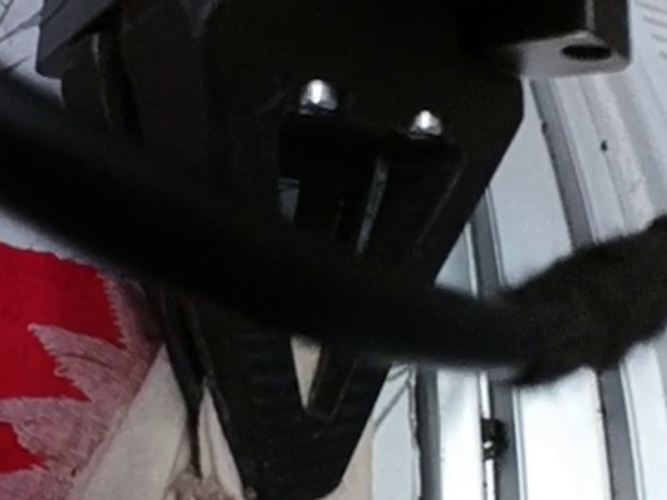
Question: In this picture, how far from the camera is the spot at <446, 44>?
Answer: about 8.9 centimetres

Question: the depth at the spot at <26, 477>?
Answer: about 10.3 centimetres

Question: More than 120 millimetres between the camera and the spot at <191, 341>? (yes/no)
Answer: no

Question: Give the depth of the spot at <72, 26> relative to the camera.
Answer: about 9.2 centimetres

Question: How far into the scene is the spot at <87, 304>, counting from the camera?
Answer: about 11.9 centimetres

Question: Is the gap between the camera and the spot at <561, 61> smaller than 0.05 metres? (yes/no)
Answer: no

